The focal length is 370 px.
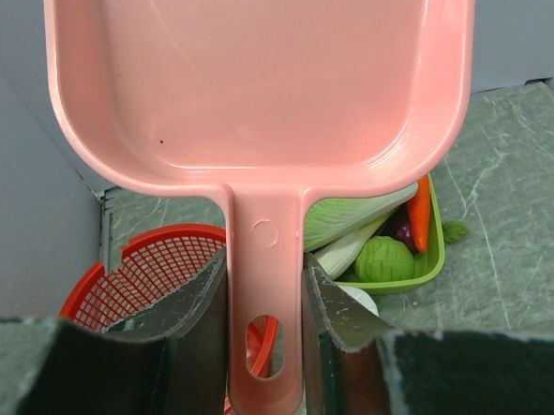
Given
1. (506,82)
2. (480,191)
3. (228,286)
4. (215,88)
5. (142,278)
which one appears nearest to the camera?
(228,286)

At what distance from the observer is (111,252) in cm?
75.3

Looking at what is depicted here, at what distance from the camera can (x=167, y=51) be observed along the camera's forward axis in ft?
0.462

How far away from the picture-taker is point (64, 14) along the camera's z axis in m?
0.125

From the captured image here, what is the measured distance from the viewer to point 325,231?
54.9cm

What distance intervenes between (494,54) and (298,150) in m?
0.945

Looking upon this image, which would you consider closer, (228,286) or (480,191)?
(228,286)

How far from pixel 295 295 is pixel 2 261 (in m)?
0.516

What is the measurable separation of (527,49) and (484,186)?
1.325 feet

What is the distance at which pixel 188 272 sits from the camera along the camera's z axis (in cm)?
54.3

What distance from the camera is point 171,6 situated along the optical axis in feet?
0.454

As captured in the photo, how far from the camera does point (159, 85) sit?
0.469 feet

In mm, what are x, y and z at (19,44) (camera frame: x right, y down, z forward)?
(-420, -266, 607)

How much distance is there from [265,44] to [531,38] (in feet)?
3.245

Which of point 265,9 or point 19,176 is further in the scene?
point 19,176

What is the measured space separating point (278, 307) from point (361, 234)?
49.1 cm

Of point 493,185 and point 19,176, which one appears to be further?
point 493,185

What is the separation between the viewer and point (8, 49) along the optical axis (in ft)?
1.993

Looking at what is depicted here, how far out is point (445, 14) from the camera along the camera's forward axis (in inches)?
5.17

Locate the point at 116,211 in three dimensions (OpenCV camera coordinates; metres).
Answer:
(-0.356, 0.009, 0.820)

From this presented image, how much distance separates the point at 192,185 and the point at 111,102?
0.051m

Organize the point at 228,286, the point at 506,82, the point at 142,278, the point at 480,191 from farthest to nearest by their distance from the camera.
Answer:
the point at 506,82 → the point at 480,191 → the point at 142,278 → the point at 228,286

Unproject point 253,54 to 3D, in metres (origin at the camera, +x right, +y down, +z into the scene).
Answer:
(-0.009, -0.058, 0.141)
